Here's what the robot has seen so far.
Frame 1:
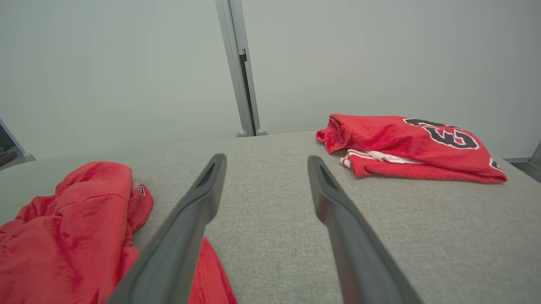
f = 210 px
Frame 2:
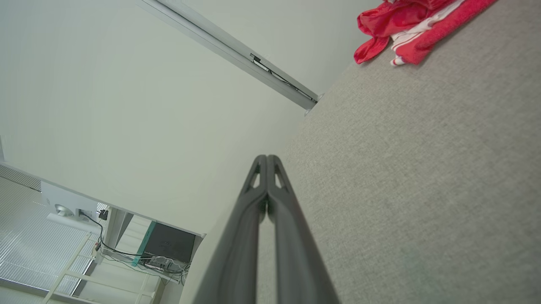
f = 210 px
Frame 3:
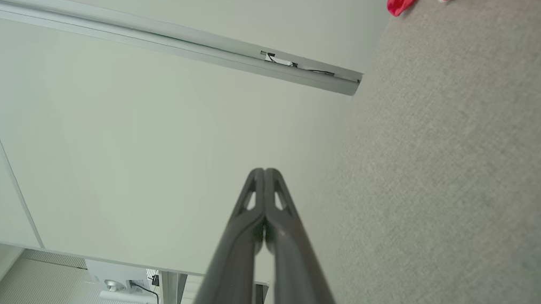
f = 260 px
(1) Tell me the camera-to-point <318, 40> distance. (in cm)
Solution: 63 cm
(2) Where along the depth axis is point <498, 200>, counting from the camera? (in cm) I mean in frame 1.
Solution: 22 cm
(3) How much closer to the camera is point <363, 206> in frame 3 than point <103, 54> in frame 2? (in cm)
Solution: 35 cm
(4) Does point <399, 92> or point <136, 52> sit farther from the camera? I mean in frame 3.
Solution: point <136, 52>
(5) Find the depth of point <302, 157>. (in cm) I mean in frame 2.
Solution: 34 cm
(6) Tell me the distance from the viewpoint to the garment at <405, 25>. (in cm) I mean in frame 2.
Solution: 24 cm
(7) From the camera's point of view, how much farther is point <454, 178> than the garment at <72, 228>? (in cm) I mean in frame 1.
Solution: 6 cm
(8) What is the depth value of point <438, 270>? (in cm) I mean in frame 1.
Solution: 17 cm
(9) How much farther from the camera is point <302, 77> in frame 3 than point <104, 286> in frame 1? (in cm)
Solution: 53 cm
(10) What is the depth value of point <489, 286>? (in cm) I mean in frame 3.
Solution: 14 cm
